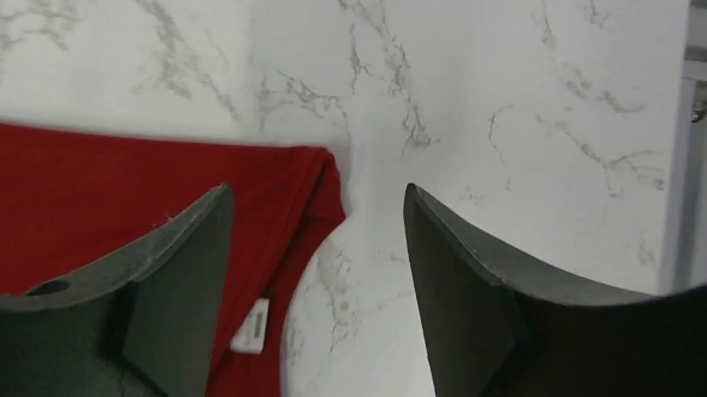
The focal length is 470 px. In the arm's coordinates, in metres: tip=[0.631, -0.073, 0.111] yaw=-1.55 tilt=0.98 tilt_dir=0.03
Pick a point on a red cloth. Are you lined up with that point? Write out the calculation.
Red cloth: at (43, 202)
Where the gripper would land if lowered vertically: (323, 195)
Offset right in the picture ≈ -0.147 m
Offset up in the picture ≈ -0.002 m
Picture right, in the arm's axes = (cos(yaw), sin(yaw)) = (cos(-1.55), sin(-1.55)) = (0.021, -1.000)
Picture up, in the arm's axes = (-sin(yaw), cos(yaw)) = (1.000, 0.021)
Move = offset right × picture right + offset up × picture up = -0.147 × (0.021, -1.000) + (-0.002) × (1.000, 0.021) = (-0.005, 0.147) m
Goal = tip + move = (0.631, -0.073) + (-0.005, 0.147) = (0.626, 0.074) m
Distance to move = √((-0.005)² + 0.147²) = 0.147 m
Lined up (within 0.02 m)? 0.147 ≥ 0.02, so no
